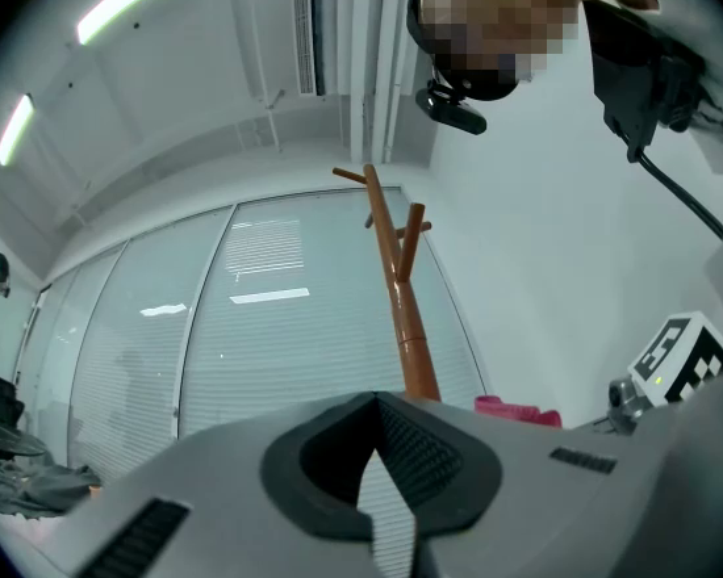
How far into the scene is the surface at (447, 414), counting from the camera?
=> Depth: 74 millimetres.
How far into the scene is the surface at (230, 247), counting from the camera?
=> Depth: 863 millimetres.
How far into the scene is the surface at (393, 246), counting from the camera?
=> Depth: 261 millimetres.
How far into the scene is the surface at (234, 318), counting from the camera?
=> Depth: 670 millimetres.
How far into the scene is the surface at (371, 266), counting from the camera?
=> Depth: 812 millimetres.
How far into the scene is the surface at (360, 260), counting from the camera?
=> Depth: 824 millimetres.
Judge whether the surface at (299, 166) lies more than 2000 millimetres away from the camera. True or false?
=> False
